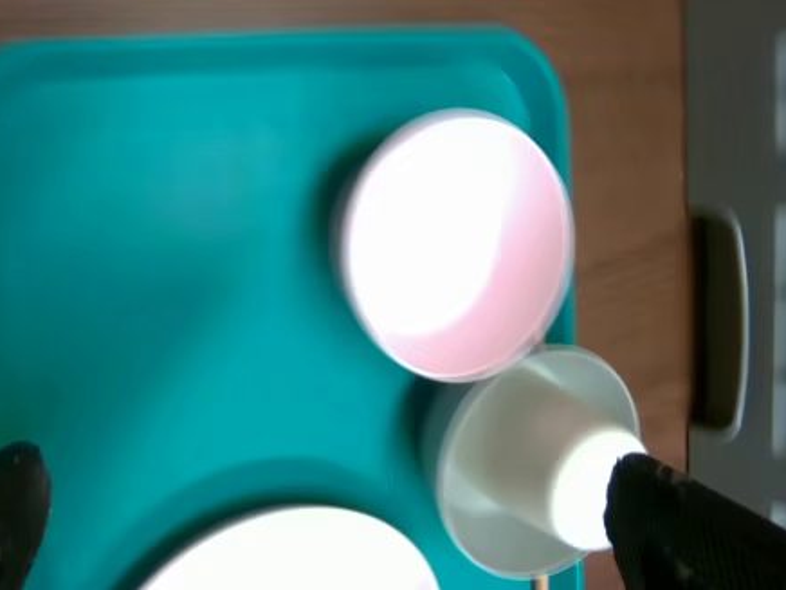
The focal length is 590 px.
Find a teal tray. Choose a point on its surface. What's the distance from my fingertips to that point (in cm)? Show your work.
Where the fingertips would meet: at (324, 474), depth ≈ 9.5 cm
Teal tray: at (137, 163), depth ≈ 25.2 cm
Forward = object depth - fingertip depth = 25.2 - 9.5 = 15.7 cm
Right of the fingertips ≈ -8.2 cm
Down from the fingertips ≈ -7.9 cm
Straight-line distance = √(forward² + right² + down²) = √(15.7² + (-8.2)² + (-7.9)²) = 19.4 cm
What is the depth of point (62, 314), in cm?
24.8
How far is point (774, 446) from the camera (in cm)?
36.2
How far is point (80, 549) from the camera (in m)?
0.26
